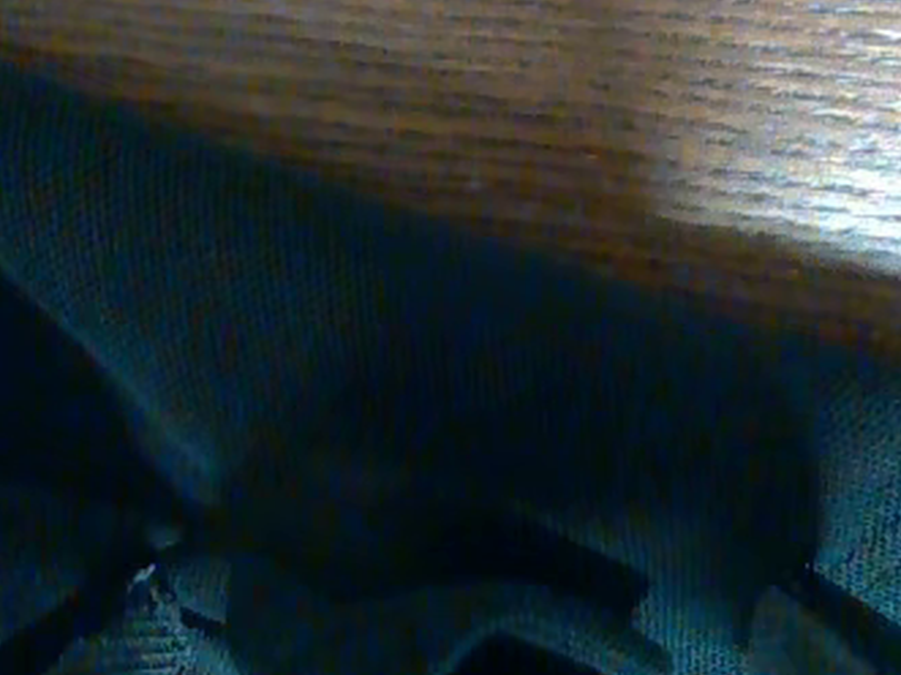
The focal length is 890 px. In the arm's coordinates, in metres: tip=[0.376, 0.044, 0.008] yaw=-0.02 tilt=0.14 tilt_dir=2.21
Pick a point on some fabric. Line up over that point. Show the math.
Fabric: at (9, 330)
Where the gripper would land: (461, 612)
Error right in the picture ≈ -0.052 m
Error up in the picture ≈ 0.027 m
Picture right, in the arm's axes = (cos(yaw), sin(yaw)) = (cos(-0.02), sin(-0.02)) = (1.000, -0.020)
Picture up, in the arm's axes = (-sin(yaw), cos(yaw)) = (0.020, 1.000)
Move = error right × picture right + error up × picture up = -0.052 × (1.000, -0.020) + 0.027 × (0.020, 1.000) = (-0.051, 0.028) m
New position = tip + move = (0.376, 0.044) + (-0.051, 0.028) = (0.325, 0.072) m
Length of the move = √((-0.051)² + 0.028²) = 0.058 m
Lined up before the move (within 0.02 m)? 0.058 ≥ 0.02, so no
